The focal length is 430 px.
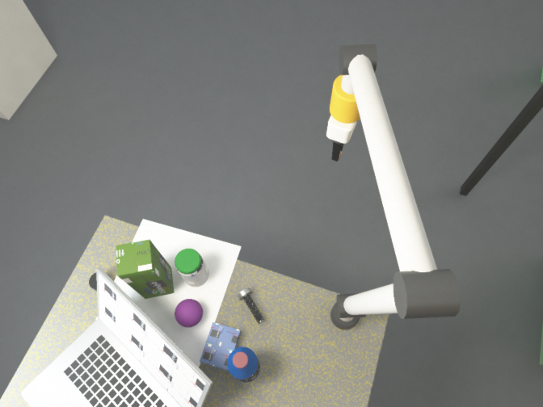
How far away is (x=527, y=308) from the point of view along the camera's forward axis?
1.894 metres

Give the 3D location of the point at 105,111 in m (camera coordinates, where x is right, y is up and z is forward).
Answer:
(-0.926, 0.511, 2.408)

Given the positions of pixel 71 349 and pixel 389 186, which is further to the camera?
pixel 71 349

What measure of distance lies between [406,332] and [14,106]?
2.350 m

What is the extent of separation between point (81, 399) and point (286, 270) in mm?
1143

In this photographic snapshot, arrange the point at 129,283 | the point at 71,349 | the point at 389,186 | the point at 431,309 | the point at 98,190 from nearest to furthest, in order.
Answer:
the point at 431,309
the point at 389,186
the point at 129,283
the point at 71,349
the point at 98,190

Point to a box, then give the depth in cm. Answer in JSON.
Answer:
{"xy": [144, 269], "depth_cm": 89.8}

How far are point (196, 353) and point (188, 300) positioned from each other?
0.414 ft

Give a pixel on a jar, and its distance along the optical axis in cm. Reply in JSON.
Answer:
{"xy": [191, 267], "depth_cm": 98.2}

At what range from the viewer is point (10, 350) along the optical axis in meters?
1.860

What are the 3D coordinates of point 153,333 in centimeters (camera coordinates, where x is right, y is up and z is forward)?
(-23.7, -26.0, 86.5)

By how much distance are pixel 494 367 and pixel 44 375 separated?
1.680 metres

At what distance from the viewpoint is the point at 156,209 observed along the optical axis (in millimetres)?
2139

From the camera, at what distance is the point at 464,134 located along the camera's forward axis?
7.531ft

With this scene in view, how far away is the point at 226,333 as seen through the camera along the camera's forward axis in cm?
101.1

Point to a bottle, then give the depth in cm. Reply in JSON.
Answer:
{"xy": [243, 364], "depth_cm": 84.4}

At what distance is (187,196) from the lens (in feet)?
7.109

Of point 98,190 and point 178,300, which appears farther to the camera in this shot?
point 98,190

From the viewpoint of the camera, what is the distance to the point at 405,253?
0.491 m

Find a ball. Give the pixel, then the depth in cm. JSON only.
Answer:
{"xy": [188, 312], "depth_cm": 99.5}

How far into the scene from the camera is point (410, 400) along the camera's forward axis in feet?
5.723
